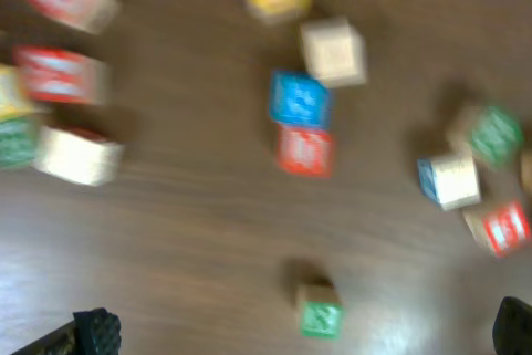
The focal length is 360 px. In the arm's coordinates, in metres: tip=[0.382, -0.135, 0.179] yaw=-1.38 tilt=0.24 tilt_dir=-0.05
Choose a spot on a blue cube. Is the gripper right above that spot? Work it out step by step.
Blue cube: pixel (301, 100)
Where the gripper would land: (280, 188)
Error right in the image ≈ 0.013 m
Error up in the image ≈ 0.066 m
Image right, in the arm's axes = (cos(yaw), sin(yaw)) = (cos(-1.38), sin(-1.38)) = (0.190, -0.982)
Image up, in the arm's axes = (-sin(yaw), cos(yaw)) = (0.982, 0.190)
Move = error right * image right + error up * image up = 0.013 * (0.190, -0.982) + 0.066 * (0.982, 0.190) = (0.067, 0.000) m
Goal = tip + move = (0.382, -0.135) + (0.067, 0.000) = (0.449, -0.135) m
Distance to move = sqrt(0.067^2 + 0.000^2) = 0.067 m
Lined up (within 0.02 m)? 0.067 >= 0.02, so no
